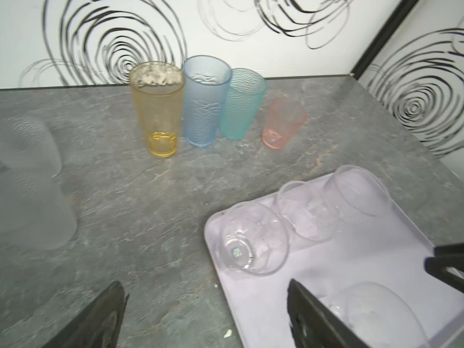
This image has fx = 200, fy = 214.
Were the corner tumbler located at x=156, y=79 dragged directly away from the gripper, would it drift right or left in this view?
left
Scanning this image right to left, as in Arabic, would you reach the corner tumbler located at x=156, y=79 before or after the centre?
after
